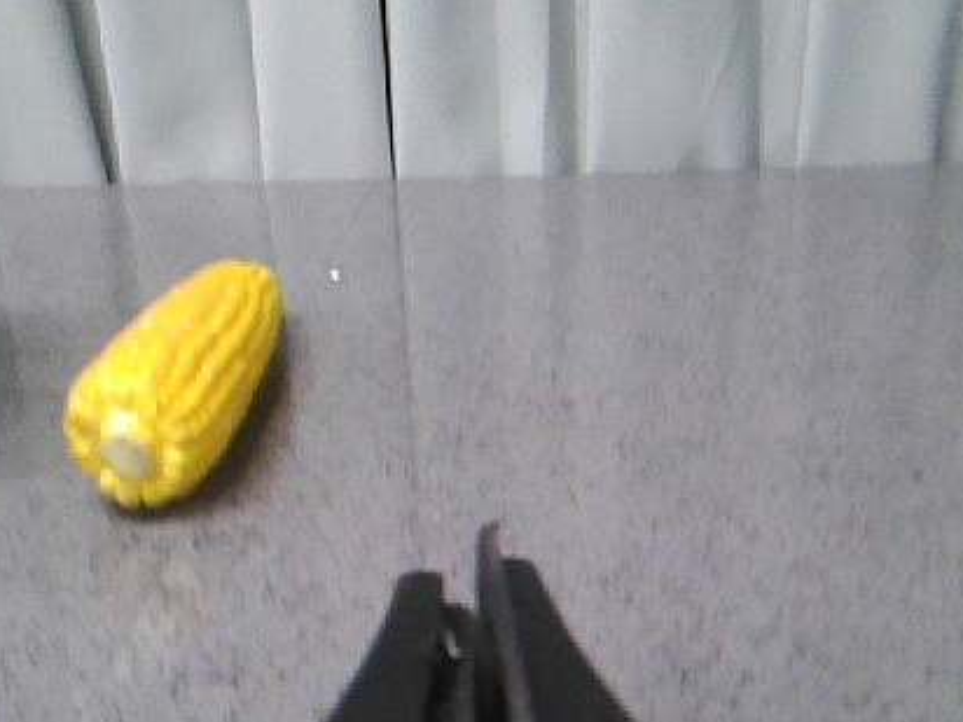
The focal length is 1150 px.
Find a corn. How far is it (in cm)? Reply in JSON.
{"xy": [157, 407], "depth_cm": 36.5}
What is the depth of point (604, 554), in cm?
34.7
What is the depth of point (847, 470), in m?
0.388
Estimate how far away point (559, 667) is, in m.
0.091
